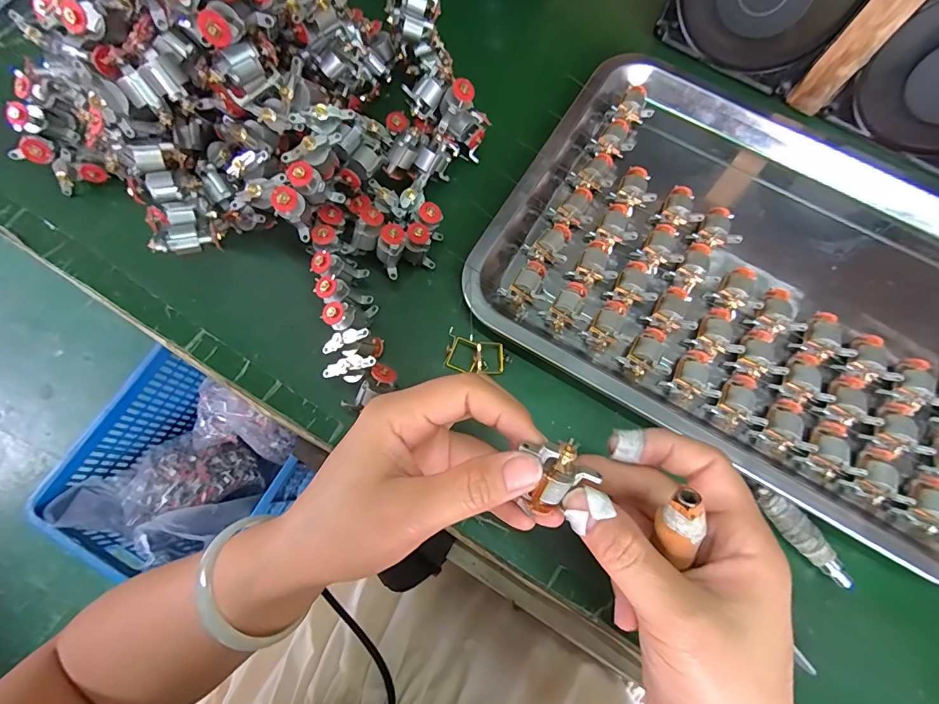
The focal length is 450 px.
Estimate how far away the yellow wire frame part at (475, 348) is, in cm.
28.3
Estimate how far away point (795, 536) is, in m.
0.25
